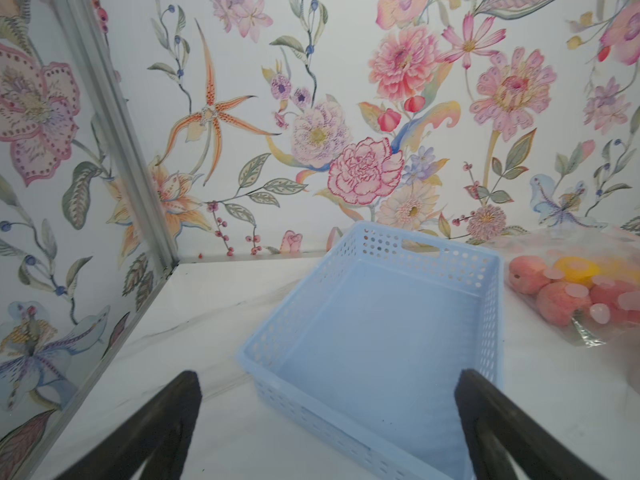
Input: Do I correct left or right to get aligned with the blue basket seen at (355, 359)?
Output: right
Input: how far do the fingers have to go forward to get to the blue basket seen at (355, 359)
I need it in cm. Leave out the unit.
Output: 19.4
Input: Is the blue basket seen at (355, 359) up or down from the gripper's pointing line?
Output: down
